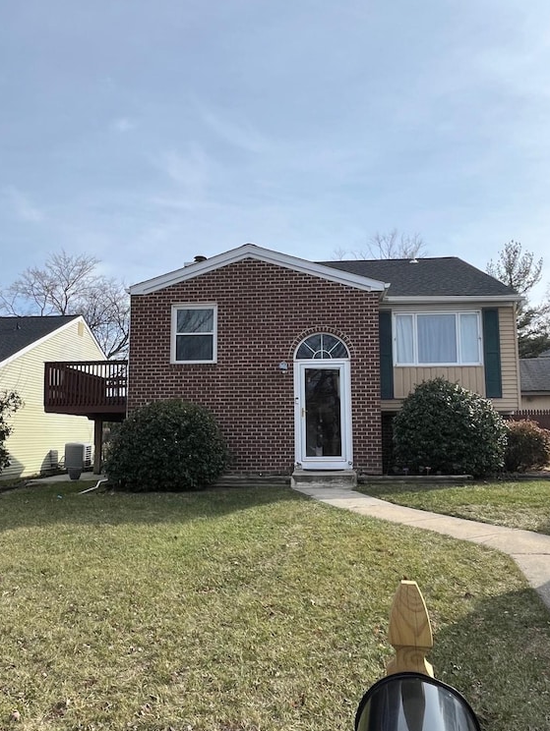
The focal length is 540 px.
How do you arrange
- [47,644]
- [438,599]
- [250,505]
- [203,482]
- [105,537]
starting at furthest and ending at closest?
[203,482]
[250,505]
[105,537]
[438,599]
[47,644]

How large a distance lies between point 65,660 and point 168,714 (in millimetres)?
939

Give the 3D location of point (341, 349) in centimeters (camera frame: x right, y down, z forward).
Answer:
(146, -35, 1194)

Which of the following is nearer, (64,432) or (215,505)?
(215,505)

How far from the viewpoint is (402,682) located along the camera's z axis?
4.05ft

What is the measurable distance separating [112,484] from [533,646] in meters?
8.74

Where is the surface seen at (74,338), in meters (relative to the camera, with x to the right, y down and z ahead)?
(-8.08, -1.08, 21.69)

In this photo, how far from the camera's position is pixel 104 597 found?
14.4 feet

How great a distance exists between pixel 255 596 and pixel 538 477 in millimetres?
8990

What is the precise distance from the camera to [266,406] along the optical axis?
11.7 metres

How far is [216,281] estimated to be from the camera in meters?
12.3

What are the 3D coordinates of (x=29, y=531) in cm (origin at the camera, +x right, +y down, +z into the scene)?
(-315, 212, 687)

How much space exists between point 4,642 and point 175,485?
6.66 m

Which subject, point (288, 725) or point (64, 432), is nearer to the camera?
point (288, 725)

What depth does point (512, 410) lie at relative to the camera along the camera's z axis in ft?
43.9

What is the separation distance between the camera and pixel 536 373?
26283 mm

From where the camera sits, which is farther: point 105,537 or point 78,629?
point 105,537

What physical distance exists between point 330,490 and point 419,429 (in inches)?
95.1

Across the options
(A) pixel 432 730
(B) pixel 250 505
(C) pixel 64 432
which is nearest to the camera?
(A) pixel 432 730

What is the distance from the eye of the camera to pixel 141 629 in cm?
382

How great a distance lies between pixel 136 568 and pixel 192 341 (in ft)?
24.7

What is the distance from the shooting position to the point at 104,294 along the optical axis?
3566 cm

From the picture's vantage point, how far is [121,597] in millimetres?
4385
